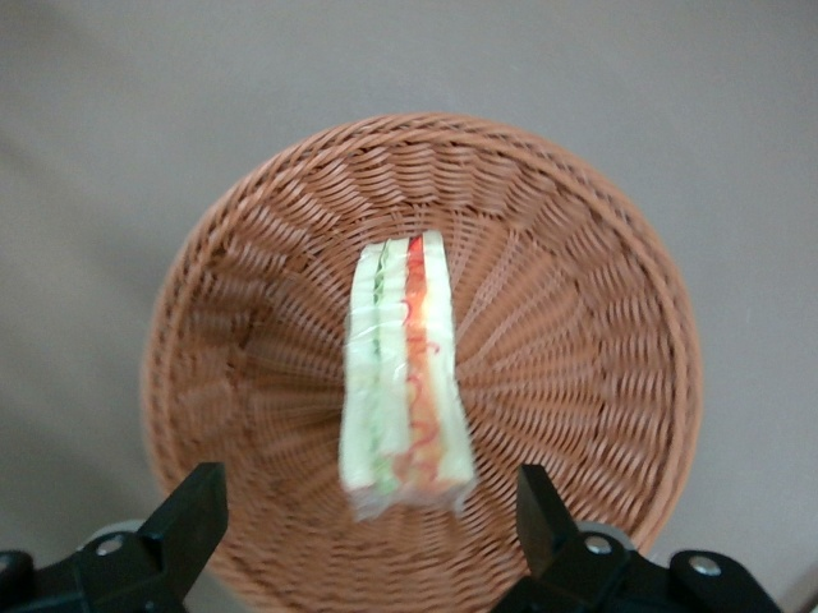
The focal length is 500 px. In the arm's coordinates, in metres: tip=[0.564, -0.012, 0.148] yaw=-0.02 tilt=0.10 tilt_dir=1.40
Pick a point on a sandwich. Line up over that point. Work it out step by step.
Sandwich: at (403, 377)
Spot straight below the gripper: (379, 447)
Offset right in the picture ≈ 0.009 m
Offset up in the picture ≈ 0.023 m
Picture right, in the arm's axes = (cos(yaw), sin(yaw)) = (cos(-0.02), sin(-0.02)) = (1.000, -0.020)
Picture up, in the arm's axes = (-sin(yaw), cos(yaw)) = (0.020, 1.000)
Move = offset right · picture right + offset up · picture up = 0.009 · (1.000, -0.020) + 0.023 · (0.020, 1.000) = (0.009, 0.023) m
Target = tip + move = (0.564, -0.012) + (0.009, 0.023) = (0.573, 0.011) m
Length of the move = √(0.009² + 0.023²) = 0.025 m
Already lined up (within 0.02 m)? 0.025 ≥ 0.02, so no
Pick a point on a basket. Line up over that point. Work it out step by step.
Basket: at (575, 321)
Spot straight below the gripper: (379, 447)
Offset right in the picture ≈ 0.113 m
Offset up in the picture ≈ 0.037 m
Picture right, in the arm's axes = (cos(yaw), sin(yaw)) = (cos(-0.02), sin(-0.02)) = (1.000, -0.020)
Picture up, in the arm's axes = (-sin(yaw), cos(yaw)) = (0.020, 1.000)
Move = offset right · picture right + offset up · picture up = 0.113 · (1.000, -0.020) + 0.037 · (0.020, 1.000) = (0.114, 0.035) m
Target = tip + move = (0.564, -0.012) + (0.114, 0.035) = (0.678, 0.023) m
Length of the move = √(0.114² + 0.035²) = 0.119 m
Already lined up (within 0.02 m)? 0.119 ≥ 0.02, so no
